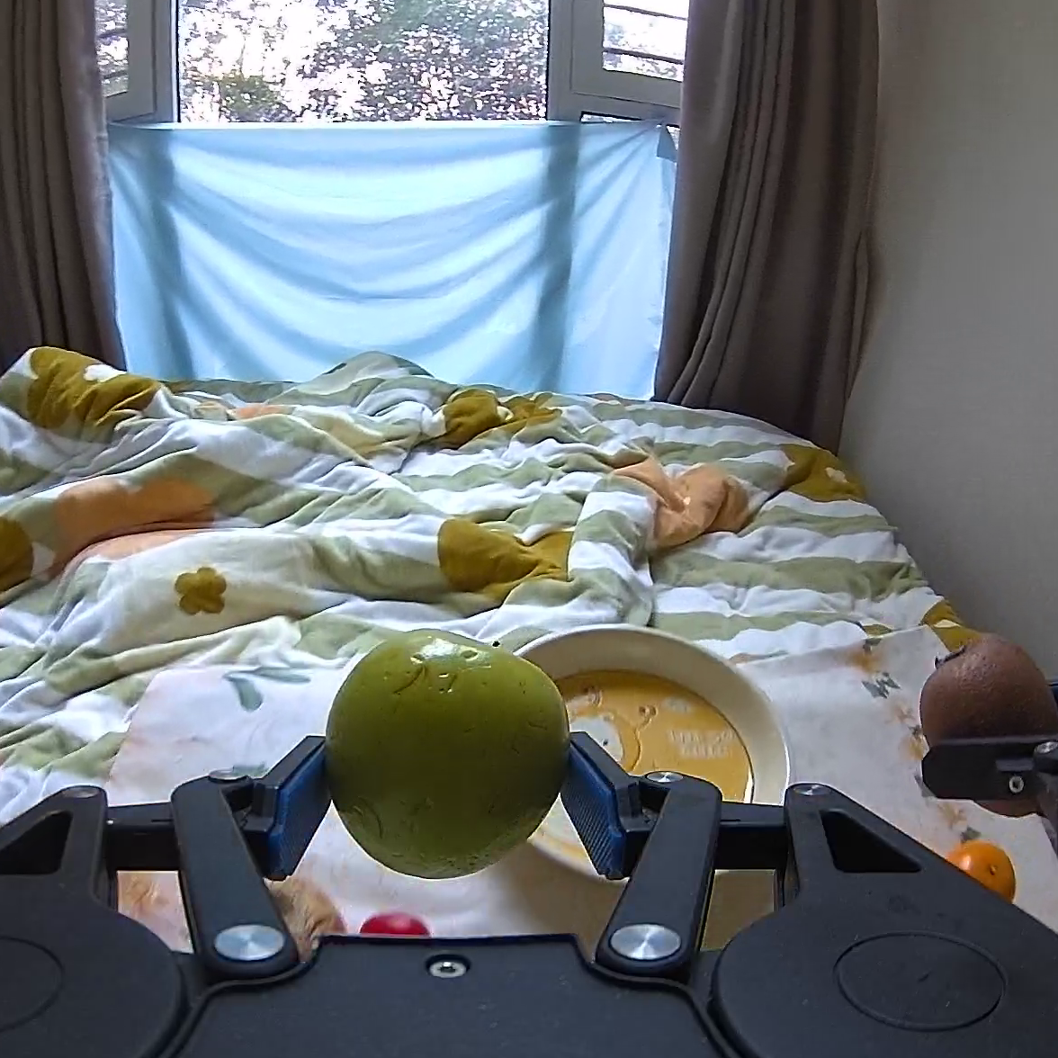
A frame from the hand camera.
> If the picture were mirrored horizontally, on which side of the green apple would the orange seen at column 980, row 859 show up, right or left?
left
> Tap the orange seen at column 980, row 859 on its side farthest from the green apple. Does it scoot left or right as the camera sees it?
left
